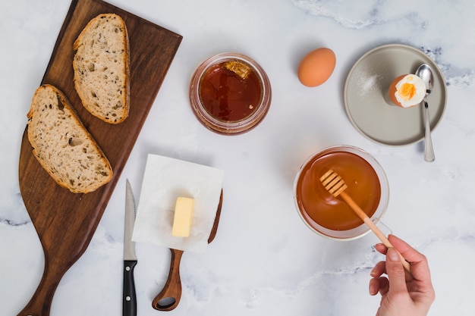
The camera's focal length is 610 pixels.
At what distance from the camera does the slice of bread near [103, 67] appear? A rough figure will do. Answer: Approximately 79 cm
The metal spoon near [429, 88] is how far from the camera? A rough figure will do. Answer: Approximately 79 cm
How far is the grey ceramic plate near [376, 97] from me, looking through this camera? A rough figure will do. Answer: Approximately 79 cm
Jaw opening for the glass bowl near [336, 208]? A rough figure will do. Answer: Approximately 12 cm
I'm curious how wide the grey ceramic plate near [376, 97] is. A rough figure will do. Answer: Approximately 13 cm
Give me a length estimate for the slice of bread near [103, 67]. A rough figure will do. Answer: Approximately 14 cm
